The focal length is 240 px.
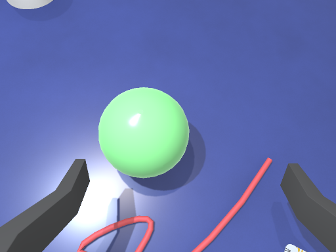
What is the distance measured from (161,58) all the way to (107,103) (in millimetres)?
63

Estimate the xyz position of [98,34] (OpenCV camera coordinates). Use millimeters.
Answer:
(-64, -85, 227)

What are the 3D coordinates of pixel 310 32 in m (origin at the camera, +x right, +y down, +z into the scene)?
(0.135, -0.089, 0.232)

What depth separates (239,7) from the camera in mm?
245

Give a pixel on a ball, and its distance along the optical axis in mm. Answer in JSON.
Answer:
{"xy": [143, 133], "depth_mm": 128}

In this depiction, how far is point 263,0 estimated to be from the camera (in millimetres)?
249

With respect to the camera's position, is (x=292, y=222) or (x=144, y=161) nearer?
(x=144, y=161)

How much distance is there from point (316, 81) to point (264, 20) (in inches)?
3.05

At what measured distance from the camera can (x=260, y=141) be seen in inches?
7.29

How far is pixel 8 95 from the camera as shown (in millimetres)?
199

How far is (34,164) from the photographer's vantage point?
175 mm

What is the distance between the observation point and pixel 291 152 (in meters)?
0.18

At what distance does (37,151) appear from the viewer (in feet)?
0.59

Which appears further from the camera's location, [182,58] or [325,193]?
[182,58]

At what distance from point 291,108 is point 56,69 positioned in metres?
0.20

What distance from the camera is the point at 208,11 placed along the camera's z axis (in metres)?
0.24

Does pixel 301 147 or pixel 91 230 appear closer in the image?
pixel 91 230

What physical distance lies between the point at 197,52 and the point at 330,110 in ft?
0.39
